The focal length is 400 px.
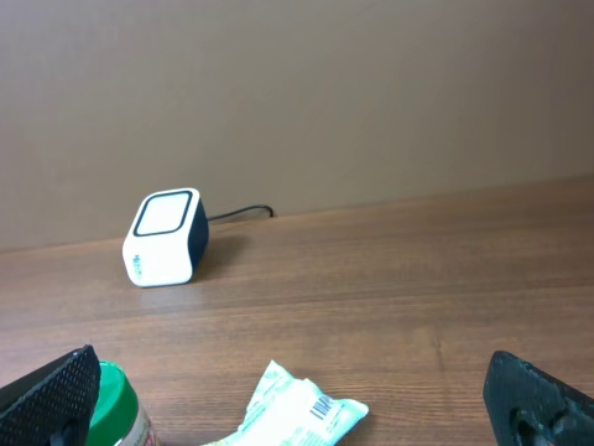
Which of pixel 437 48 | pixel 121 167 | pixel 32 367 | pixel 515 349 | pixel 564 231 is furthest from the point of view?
pixel 121 167

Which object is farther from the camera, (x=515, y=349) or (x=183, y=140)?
(x=183, y=140)

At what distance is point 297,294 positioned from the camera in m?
0.448

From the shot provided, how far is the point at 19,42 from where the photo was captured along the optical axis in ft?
1.842

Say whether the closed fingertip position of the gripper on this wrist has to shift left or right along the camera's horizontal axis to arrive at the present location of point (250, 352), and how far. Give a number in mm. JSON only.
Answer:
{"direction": "left", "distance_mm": 42}

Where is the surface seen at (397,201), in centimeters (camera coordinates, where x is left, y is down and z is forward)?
(-15.4, -3.3, 61.4)

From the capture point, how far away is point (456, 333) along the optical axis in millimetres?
351

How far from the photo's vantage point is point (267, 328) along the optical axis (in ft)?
1.325

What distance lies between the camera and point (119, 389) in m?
0.235

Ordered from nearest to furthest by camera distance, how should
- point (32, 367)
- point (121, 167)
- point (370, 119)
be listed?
point (32, 367) → point (370, 119) → point (121, 167)

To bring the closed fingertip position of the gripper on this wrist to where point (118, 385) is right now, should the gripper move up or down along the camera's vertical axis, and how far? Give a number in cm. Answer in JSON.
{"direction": "down", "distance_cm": 6.3}

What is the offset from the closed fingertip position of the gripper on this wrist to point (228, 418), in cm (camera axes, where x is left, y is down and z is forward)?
(5.3, 11.9, 21.9)

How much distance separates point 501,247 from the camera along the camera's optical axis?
45.7 cm

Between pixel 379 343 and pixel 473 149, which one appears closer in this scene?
pixel 379 343

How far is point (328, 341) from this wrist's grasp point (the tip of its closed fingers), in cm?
28.8

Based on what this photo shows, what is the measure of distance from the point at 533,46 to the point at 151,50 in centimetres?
50.6

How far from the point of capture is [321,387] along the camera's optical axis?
0.326 meters

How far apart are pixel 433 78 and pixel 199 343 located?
443mm

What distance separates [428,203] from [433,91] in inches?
6.21

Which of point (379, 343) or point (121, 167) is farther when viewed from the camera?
point (121, 167)

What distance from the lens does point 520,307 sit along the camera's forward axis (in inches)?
14.36

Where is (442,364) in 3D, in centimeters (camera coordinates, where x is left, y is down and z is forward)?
(-11.7, 11.4, 32.3)

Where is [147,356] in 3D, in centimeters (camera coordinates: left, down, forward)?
(14.9, 13.3, 39.8)

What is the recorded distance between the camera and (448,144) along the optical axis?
576mm

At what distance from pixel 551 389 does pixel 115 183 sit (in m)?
0.679

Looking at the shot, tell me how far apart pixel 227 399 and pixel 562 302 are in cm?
30.6

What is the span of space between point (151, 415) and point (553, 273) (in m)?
0.397
